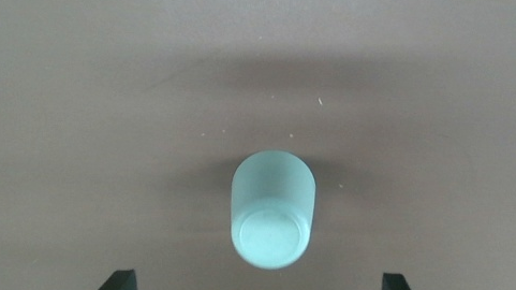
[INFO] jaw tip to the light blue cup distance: 5.9 in
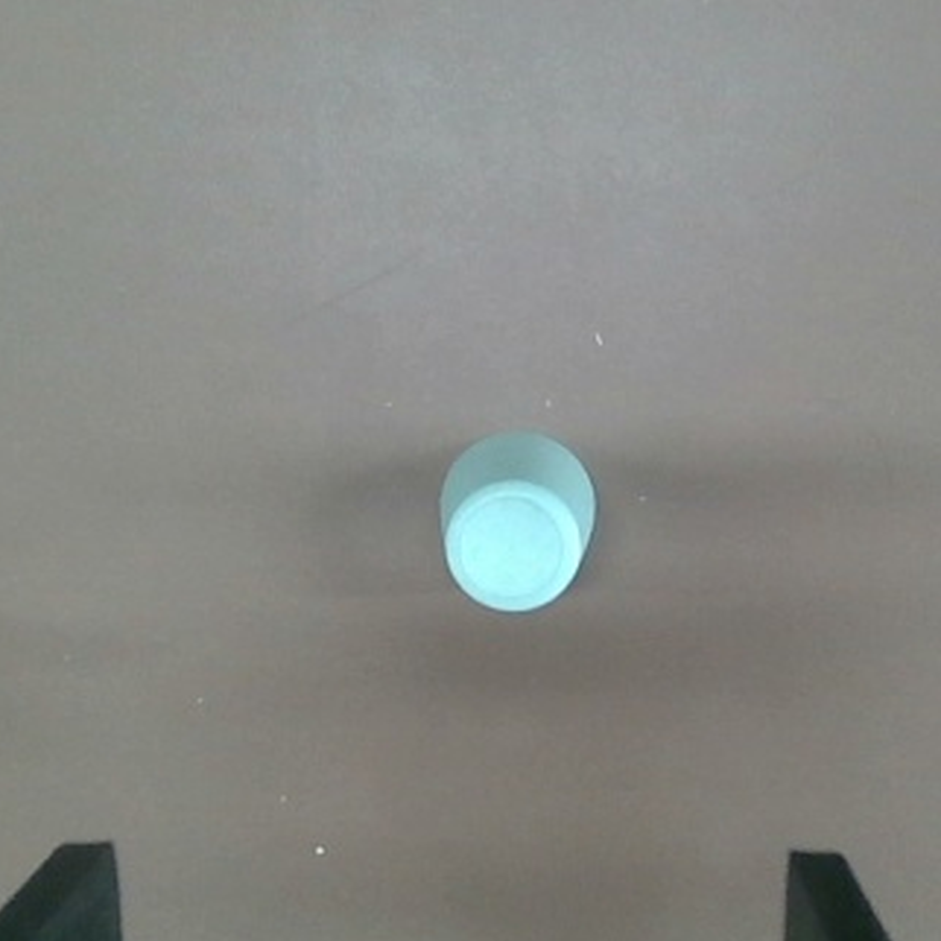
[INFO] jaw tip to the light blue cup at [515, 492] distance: 12.0 in
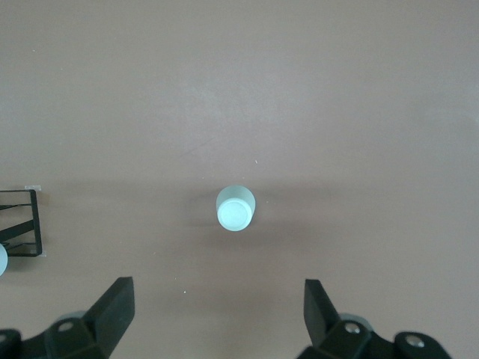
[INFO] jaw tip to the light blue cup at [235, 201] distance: 12.1 in
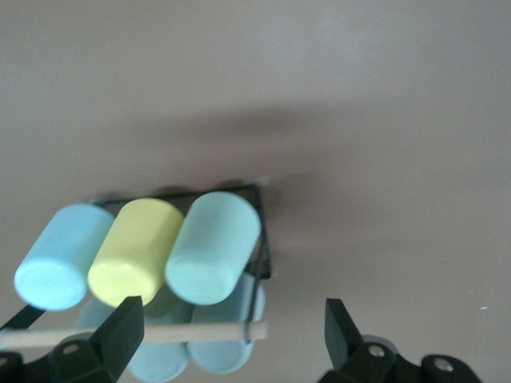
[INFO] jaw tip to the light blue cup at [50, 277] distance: 7.5 in
